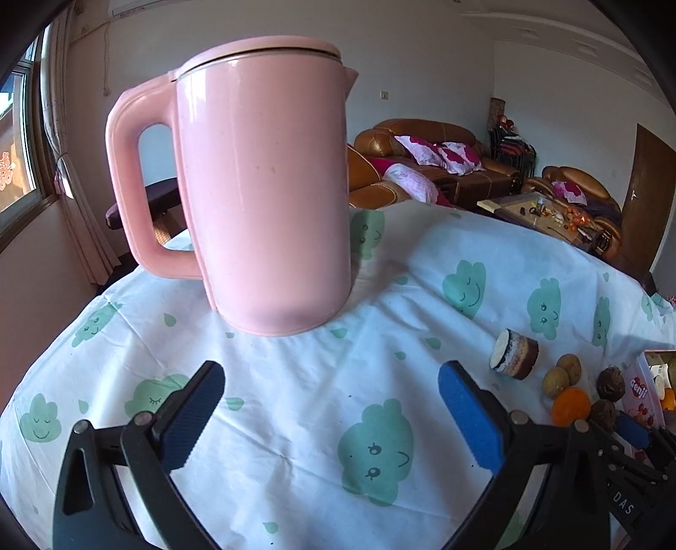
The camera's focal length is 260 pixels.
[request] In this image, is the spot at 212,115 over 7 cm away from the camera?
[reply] Yes.
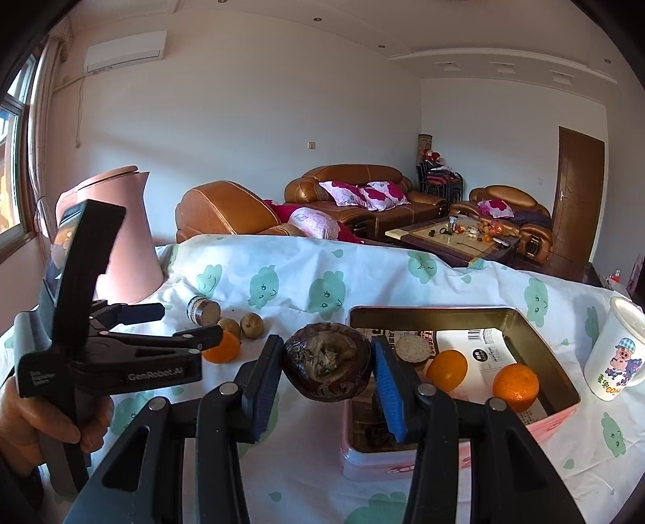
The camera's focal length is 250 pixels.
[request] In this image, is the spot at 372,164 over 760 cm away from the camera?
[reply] No.
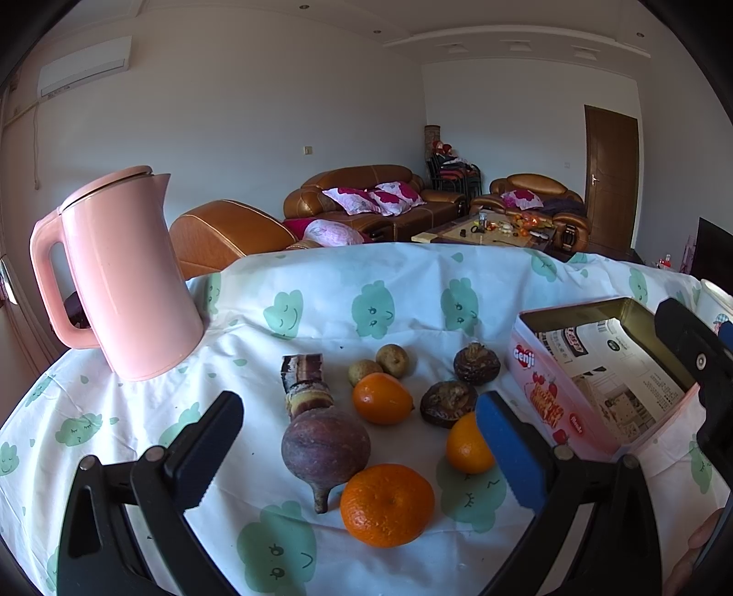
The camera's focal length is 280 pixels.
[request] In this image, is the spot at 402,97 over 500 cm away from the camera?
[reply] No.
